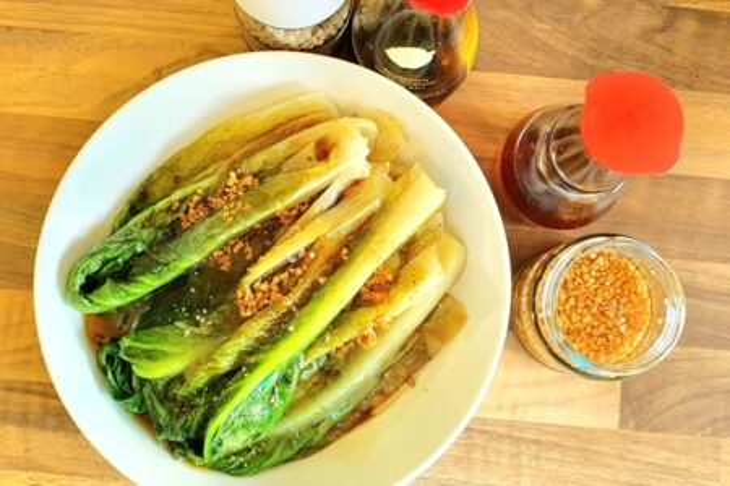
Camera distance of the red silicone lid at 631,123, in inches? 22
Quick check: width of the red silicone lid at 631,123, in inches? 2
